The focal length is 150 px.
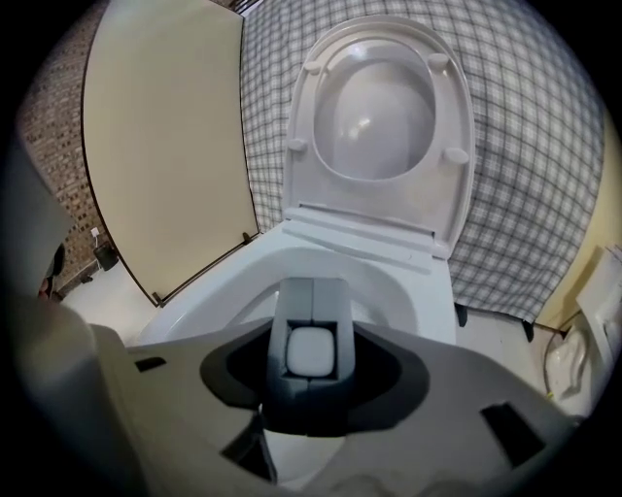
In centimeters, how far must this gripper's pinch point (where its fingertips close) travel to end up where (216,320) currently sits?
16.8

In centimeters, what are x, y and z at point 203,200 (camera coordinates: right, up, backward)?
(-62.0, 26.6, -71.5)

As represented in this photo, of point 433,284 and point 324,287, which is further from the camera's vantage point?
point 433,284

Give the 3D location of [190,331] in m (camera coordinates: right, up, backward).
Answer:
(-0.160, -0.113, -0.146)

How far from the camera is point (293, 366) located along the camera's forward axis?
64mm

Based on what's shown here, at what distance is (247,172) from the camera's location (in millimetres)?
917

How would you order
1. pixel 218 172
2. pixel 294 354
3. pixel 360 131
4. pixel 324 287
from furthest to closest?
pixel 218 172
pixel 360 131
pixel 324 287
pixel 294 354

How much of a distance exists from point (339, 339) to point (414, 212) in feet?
0.850

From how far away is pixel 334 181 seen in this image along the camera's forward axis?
0.276 m

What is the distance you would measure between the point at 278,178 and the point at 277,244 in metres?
0.601

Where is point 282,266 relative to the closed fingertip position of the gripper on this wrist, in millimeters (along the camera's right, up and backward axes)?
(-51, 13, -183)

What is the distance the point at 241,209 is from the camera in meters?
0.967

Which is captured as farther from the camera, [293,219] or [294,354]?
[293,219]

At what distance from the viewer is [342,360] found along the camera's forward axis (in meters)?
0.065

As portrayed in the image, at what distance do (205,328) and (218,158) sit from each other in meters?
0.932

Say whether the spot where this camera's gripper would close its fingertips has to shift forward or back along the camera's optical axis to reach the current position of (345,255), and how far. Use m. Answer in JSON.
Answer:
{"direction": "forward", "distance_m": 0.157}

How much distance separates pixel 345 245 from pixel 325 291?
182mm

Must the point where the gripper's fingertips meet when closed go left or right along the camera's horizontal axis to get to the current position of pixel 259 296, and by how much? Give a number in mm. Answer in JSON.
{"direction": "left", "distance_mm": 99}

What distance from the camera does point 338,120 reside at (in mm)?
272

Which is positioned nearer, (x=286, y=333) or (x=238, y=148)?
(x=286, y=333)

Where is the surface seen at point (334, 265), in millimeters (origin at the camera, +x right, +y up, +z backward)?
(46, -37, -282)

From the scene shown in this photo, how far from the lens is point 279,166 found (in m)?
0.706

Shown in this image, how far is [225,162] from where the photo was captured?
763 millimetres

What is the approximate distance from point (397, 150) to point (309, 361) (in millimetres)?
355

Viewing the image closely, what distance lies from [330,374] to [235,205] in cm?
106.5

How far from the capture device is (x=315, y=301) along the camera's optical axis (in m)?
0.088

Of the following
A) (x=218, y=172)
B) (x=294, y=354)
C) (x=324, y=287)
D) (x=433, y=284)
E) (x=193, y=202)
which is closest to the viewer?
(x=294, y=354)
